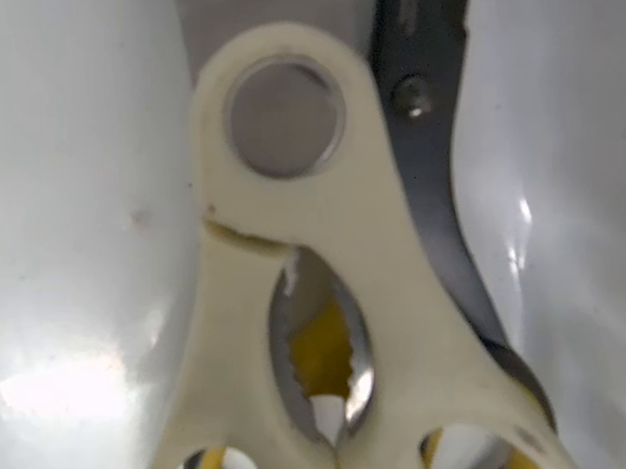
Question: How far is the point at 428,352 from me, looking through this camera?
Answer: Depth: 8.7 cm.

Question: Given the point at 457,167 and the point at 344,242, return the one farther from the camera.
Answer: That's the point at 457,167.

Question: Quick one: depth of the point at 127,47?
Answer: Around 8.8 cm.

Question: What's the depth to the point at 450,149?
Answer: Somewhere near 10.0 cm.

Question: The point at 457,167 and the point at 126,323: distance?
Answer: About 6.4 cm.

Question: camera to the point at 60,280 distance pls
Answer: Roughly 9.9 cm.

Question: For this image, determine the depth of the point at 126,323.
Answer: 10.6 cm or so.

